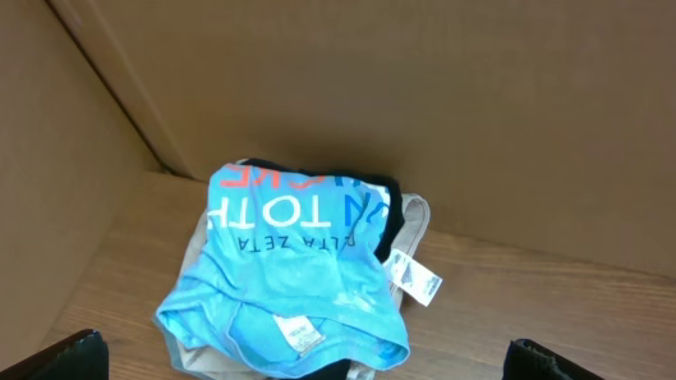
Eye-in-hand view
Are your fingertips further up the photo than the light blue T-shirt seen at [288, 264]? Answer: no
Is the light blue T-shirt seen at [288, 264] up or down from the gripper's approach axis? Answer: down
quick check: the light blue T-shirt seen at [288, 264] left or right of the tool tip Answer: left
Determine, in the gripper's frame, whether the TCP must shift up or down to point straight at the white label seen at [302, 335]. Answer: down
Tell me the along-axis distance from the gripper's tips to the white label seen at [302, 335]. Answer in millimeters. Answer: about 214 mm
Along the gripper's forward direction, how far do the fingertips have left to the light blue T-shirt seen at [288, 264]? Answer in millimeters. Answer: about 273 mm
